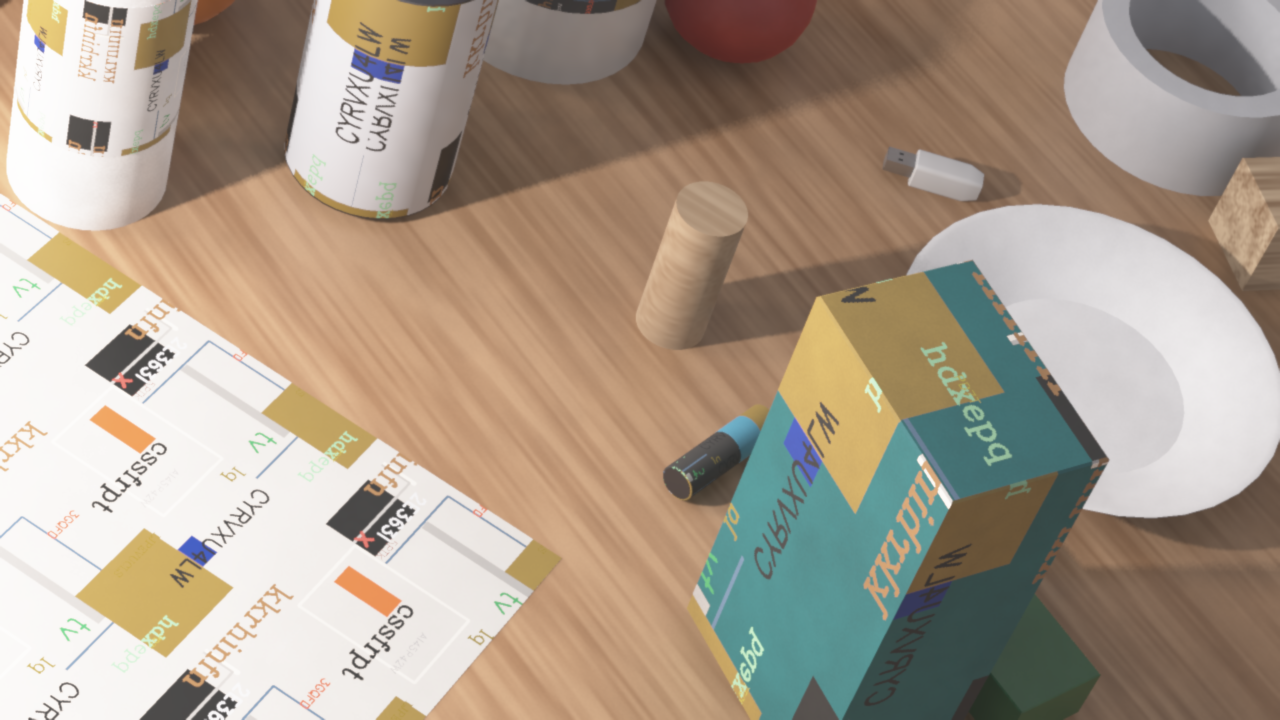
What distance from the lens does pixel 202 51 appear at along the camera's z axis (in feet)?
3.941

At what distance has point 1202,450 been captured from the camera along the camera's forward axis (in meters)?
1.174

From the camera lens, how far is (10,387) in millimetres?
1072

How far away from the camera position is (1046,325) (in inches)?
47.49

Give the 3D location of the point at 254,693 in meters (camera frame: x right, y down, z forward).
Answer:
(-0.129, 0.112, 1.013)

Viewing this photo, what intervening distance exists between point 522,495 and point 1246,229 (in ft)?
1.129

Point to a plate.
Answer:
(1132, 350)

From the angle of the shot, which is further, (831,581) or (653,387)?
(653,387)

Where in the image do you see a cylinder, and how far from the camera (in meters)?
[691, 265], 1.121 meters

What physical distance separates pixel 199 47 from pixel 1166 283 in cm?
39.9

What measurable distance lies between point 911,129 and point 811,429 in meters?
0.324

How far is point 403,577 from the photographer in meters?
1.058

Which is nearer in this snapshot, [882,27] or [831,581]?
[831,581]

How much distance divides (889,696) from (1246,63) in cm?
44.3

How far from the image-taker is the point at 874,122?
1265mm

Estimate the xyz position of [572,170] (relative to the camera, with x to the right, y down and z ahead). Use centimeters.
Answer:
(-2.7, -7.5, 120.6)

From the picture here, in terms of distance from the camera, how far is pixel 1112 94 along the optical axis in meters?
1.268

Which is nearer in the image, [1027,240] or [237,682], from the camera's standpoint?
[237,682]

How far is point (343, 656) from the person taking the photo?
103.1 centimetres
